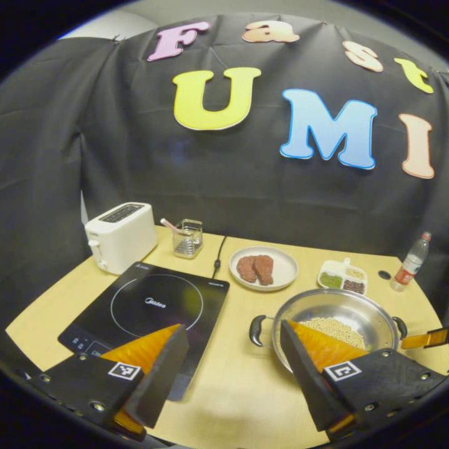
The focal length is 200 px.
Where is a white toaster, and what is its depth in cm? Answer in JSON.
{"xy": [120, 231], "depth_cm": 48.3}
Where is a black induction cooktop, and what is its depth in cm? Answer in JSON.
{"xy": [156, 298], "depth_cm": 40.6}
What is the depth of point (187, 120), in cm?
62.3
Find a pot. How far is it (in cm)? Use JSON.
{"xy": [322, 303], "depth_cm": 42.4}
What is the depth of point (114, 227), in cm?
46.7
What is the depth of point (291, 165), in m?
0.641
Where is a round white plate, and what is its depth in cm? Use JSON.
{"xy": [286, 267], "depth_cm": 61.7}
